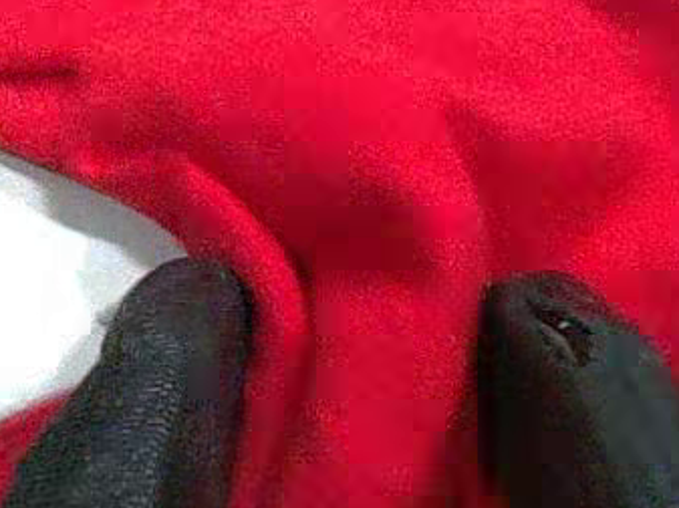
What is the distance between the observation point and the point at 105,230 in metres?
0.109

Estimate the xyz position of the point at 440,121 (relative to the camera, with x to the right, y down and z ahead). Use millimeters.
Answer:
(12, -16, 97)

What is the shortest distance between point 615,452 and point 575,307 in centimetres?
2.0

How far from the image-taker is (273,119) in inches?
3.70

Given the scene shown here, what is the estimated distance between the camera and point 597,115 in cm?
10.5

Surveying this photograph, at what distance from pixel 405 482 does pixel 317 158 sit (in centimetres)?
3.7

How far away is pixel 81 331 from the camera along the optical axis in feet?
0.329

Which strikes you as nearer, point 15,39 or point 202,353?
point 202,353

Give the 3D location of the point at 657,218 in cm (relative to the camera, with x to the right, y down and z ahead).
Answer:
(3.9, -0.4, 10.3)

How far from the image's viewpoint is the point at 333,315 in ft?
0.299

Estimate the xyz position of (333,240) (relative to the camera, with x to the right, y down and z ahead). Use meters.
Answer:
(-0.001, -0.001, 0.093)

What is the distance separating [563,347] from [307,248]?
0.107 ft

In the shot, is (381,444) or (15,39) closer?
(381,444)

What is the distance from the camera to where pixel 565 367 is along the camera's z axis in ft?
0.239

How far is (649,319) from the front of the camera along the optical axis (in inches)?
3.83

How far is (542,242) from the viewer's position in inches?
4.00

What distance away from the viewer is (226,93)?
3.76 inches

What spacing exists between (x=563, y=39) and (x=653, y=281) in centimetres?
3.8

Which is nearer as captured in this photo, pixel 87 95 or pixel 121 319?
pixel 121 319
